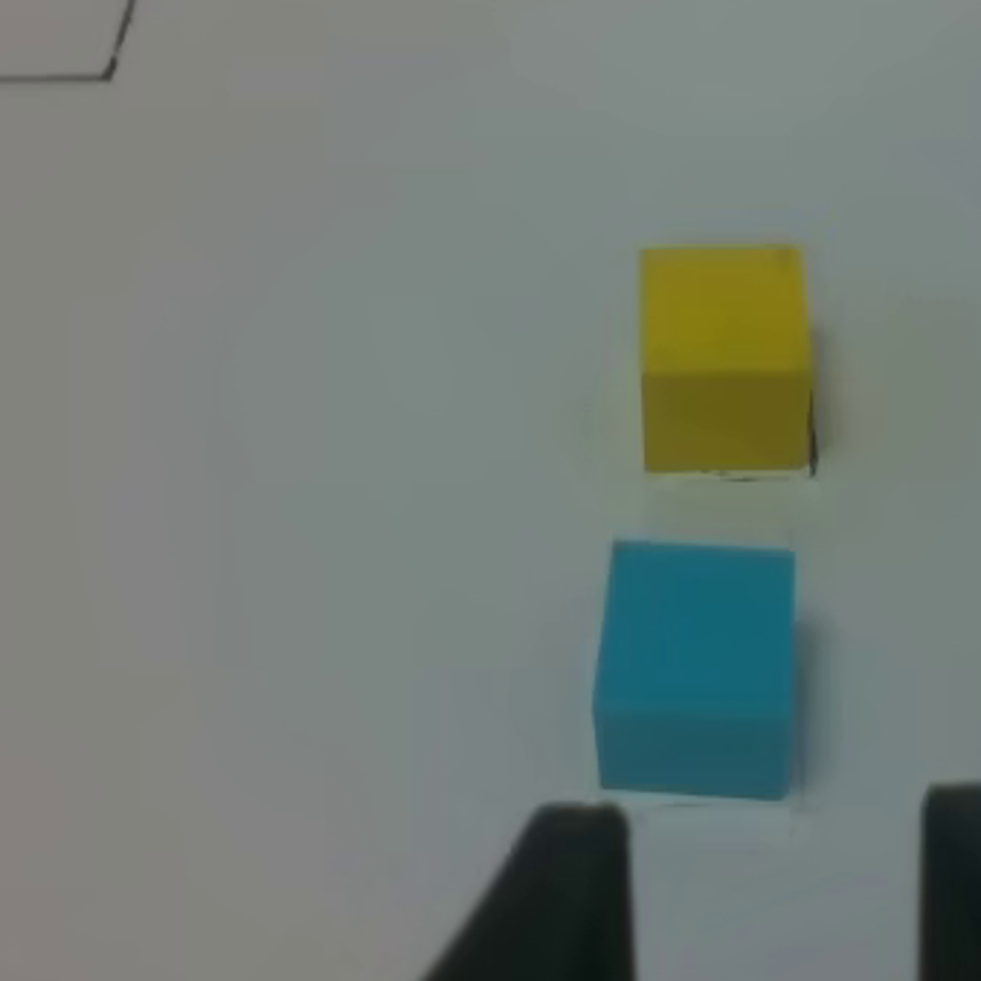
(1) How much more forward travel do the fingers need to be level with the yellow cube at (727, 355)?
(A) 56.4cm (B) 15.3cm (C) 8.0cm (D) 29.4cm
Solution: (D)
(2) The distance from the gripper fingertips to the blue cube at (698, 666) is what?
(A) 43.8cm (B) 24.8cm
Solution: (B)
